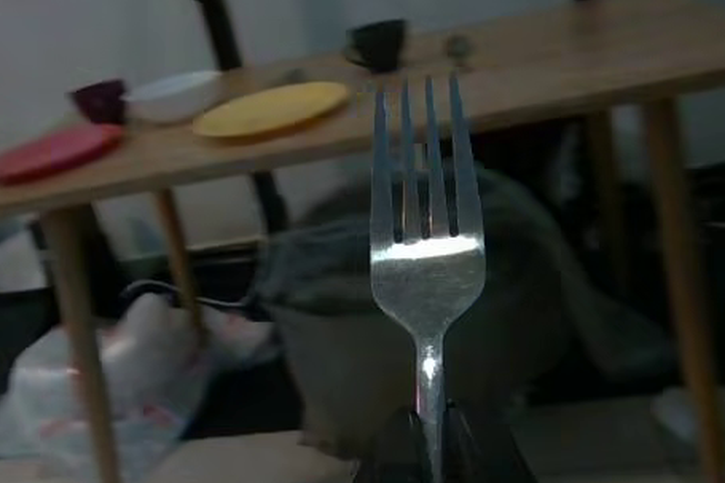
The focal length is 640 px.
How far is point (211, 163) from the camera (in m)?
0.749
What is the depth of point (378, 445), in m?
0.091
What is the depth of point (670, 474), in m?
1.023
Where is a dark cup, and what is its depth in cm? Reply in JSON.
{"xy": [380, 43], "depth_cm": 92.1}
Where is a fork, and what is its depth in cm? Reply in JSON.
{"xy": [427, 235], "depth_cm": 12.5}
